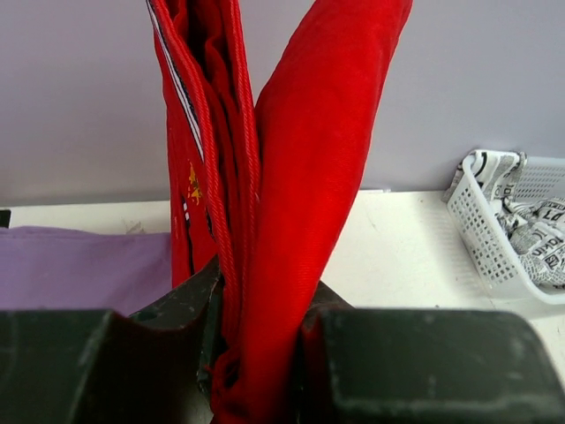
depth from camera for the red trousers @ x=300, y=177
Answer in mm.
92
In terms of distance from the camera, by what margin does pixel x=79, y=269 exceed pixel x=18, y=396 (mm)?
378
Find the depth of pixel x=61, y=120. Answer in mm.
371
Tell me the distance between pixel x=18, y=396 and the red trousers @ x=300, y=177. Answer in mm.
73
